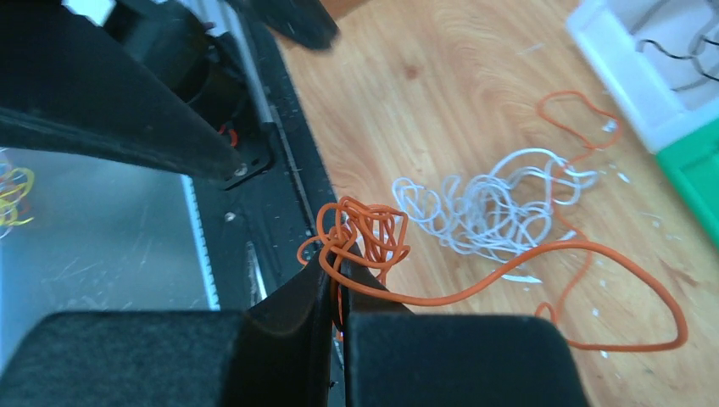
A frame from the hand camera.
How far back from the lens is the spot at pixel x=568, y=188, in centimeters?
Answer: 27.9 cm
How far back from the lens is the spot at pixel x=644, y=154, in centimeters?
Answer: 26.6 cm
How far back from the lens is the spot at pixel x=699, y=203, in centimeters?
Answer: 22.0 cm
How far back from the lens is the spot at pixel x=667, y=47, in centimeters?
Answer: 27.4 cm
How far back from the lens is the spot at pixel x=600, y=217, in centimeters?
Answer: 26.7 cm
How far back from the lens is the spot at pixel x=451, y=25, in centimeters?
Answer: 34.9 cm
